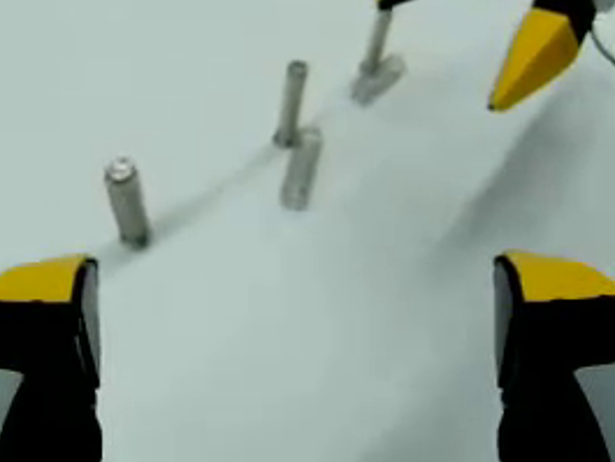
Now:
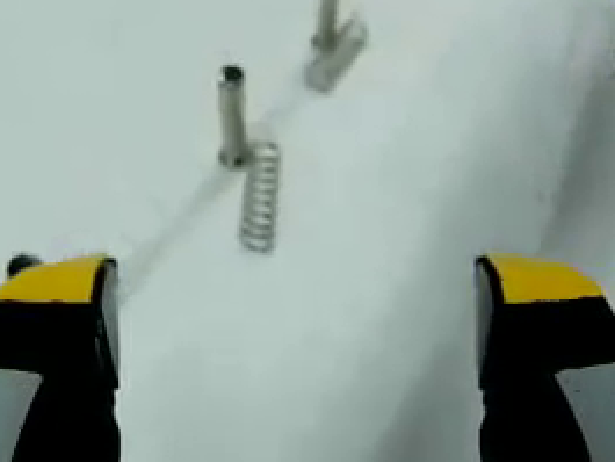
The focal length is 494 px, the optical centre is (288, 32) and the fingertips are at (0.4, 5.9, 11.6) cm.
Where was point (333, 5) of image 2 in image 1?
[380, 40]
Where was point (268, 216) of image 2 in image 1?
[304, 192]
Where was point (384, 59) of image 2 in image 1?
[417, 89]
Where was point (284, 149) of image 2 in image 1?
[325, 143]
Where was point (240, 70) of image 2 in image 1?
[305, 66]
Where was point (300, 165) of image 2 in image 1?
[337, 159]
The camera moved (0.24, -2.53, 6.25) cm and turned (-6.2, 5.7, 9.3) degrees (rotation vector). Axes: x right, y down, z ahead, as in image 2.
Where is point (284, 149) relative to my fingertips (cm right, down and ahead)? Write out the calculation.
In image 1: (325, 143)
Lens distortion: small
With the camera's turn undone = (325, 143) rotated by (6.2, -5.7, -9.3) degrees = (289, 85)
Shift in y = 85 - 149 = -64 px
Pixels from centre = 85 - 32 = 53 px
Depth = (focal length * move down - pixels from centre * move ahead) / shift = (494 * (-2.53) - 53 * 6.25) / (-64) = (-1249.82 - 331.25) / (-64) = -1581.07 / (-64) = 24.7 cm
Right of the camera = (x - centre x) * depth / focal length = (284 - 288) * 24.7 / 494 = -0.2 cm
Down from the camera = (y - centre y) * depth / focal length = (149 - 32) * 24.7 / 494 = 5.9 cm
Offset = (right, down, depth) - fingertips = (-0.2, 5.9, 24.7) - (0.4, 5.9, 11.6) = (-0.6, 0.0, 13.1) cm
Would the fingertips close on that exact spot? no
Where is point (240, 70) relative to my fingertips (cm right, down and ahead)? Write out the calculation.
In image 1: (305, 66)
Lens distortion: small
With the camera's turn undone = (305, 66) rotated by (6.2, -5.7, -9.3) degrees = (257, 13)
Shift in y = 13 - 70 = -57 px
Pixels from centre = 13 - 32 = -19 px
Depth = (focal length * move down - pixels from centre * move ahead) / shift = (494 * (-2.53) - (-19) * 6.25) / (-57) = (-1249.82 - (-118.75)) / (-57) = -1131.07 / (-57) = 19.8 cm
Right of the camera = (x - centre x) * depth / focal length = (240 - 288) * 19.8 / 494 = -1.9 cm
Down from the camera = (y - centre y) * depth / focal length = (70 - 32) * 19.8 / 494 = 1.5 cm
Offset = (right, down, depth) - fingertips = (-1.9, 1.5, 19.8) - (0.4, 5.9, 11.6) = (-2.3, -4.4, 8.2) cm
Would the fingertips close on that exact spot? no
